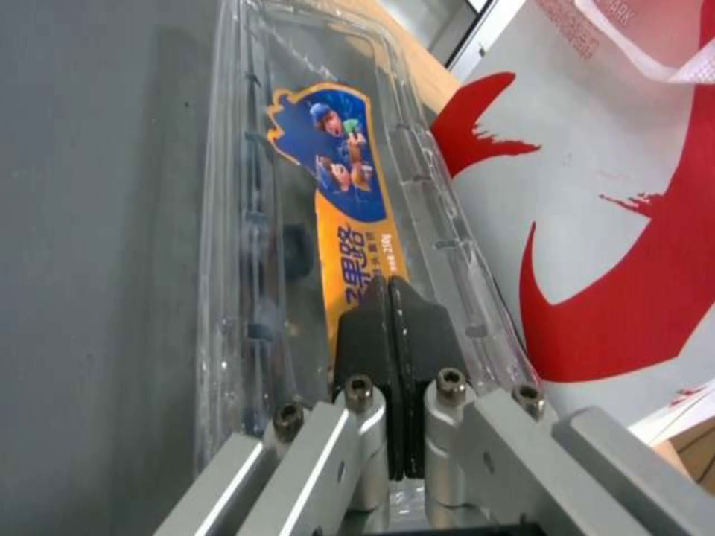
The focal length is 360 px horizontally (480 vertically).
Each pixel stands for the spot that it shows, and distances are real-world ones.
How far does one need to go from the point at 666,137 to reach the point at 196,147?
28.1 centimetres

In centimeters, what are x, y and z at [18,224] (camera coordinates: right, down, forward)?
(-10.0, -1.0, 10.7)

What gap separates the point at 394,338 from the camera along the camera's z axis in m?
0.12

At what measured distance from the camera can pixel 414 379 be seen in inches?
4.11

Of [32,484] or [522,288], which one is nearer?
[32,484]

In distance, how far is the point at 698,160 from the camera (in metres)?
0.22

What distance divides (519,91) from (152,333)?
0.33 m

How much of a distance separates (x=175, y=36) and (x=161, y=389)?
0.506ft

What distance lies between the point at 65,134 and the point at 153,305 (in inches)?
2.29

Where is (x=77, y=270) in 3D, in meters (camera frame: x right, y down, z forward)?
(-0.086, 0.000, 0.111)

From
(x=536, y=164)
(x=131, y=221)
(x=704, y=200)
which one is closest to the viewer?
(x=131, y=221)

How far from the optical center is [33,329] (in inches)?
3.83

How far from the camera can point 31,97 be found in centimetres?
12.8

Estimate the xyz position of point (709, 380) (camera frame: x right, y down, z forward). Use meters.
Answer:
(0.209, 0.049, 0.212)

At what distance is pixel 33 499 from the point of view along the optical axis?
8.3cm

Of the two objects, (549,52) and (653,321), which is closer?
(653,321)

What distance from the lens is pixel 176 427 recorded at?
112 mm

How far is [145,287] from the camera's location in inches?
4.87

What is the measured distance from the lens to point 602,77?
10.39 inches

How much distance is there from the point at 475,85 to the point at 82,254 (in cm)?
36.3

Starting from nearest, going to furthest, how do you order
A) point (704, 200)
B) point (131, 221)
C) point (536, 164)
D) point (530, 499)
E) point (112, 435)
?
point (530, 499) < point (112, 435) < point (131, 221) < point (704, 200) < point (536, 164)

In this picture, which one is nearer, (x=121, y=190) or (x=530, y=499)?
(x=530, y=499)

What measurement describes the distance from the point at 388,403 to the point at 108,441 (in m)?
0.08
